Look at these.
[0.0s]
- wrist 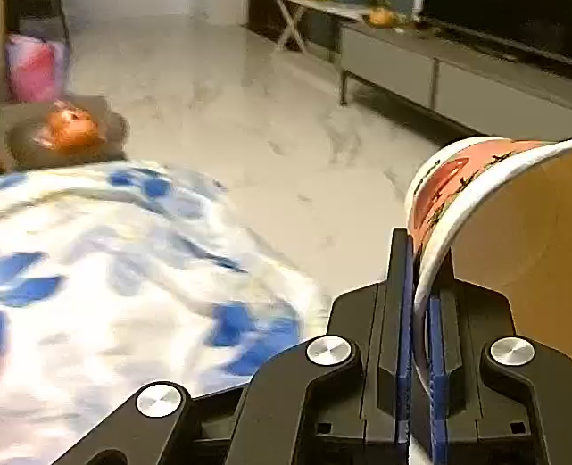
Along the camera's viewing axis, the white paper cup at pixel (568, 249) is 5.6 inches out.
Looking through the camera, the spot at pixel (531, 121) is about 57.8 inches away.
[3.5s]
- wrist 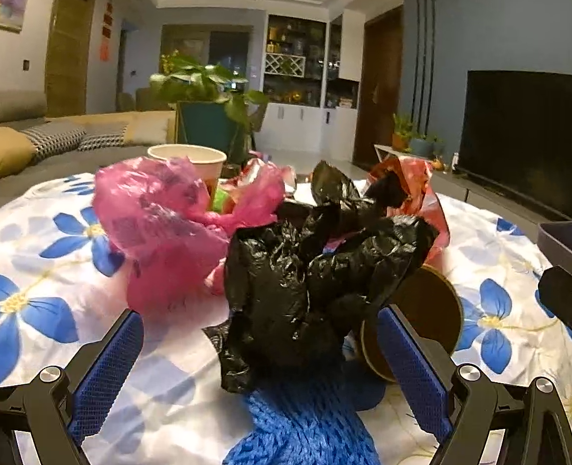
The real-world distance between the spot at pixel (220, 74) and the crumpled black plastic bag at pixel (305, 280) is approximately 23.4 inches.
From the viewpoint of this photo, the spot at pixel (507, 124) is 63.0 inches away.
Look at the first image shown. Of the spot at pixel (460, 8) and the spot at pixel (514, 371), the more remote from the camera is the spot at pixel (460, 8).
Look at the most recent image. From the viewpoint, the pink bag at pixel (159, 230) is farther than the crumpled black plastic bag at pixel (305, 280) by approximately 0.9 inches.
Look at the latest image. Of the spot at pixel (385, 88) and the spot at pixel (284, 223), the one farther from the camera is the spot at pixel (385, 88).
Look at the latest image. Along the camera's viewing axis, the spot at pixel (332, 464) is 4.1 inches out.
